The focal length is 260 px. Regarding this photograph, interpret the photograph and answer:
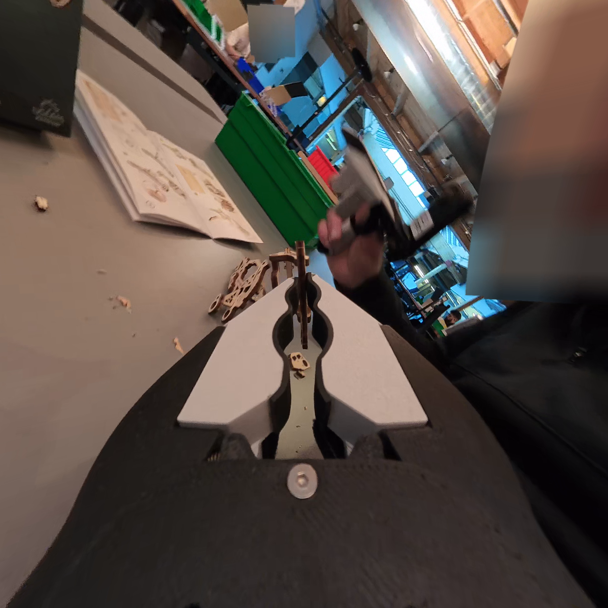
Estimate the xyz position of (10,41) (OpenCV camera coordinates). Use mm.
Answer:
(-155, -138, 134)

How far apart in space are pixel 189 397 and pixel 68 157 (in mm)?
222

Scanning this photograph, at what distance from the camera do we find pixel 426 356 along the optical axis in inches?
16.28

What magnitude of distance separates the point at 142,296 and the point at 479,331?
1.371ft

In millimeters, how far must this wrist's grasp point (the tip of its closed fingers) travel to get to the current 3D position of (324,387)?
89

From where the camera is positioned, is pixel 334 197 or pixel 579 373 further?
pixel 334 197

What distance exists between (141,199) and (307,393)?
220 millimetres

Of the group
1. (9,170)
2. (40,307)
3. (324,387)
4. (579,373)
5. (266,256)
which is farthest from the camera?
(266,256)

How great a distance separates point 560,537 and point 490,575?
0.22m

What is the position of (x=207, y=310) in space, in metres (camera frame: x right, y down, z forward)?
(-0.078, 0.005, 0.205)

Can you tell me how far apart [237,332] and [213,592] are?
64mm

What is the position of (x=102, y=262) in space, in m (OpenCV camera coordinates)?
(-0.123, -0.025, 0.156)

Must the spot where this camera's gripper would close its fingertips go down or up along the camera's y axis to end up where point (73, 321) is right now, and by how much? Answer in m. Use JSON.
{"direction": "down", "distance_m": 0.024}

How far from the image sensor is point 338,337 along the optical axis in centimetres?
9.0

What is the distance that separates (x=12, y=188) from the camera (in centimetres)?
13.9

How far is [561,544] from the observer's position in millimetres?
163

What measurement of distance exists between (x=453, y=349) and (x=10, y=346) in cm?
46.1

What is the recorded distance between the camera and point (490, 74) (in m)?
2.90

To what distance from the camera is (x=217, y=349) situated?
8.5 cm

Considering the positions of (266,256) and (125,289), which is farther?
(266,256)

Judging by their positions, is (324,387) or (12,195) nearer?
(324,387)

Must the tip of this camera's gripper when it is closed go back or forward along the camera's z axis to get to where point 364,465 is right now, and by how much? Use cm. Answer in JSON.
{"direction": "back", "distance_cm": 10.0}

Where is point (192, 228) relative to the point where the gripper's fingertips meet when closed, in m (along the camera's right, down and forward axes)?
(-0.108, -0.058, 0.094)

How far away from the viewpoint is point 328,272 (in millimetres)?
621

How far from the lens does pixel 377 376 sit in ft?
0.25

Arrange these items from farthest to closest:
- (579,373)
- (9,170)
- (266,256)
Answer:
1. (266,256)
2. (579,373)
3. (9,170)

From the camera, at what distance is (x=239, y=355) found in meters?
0.08
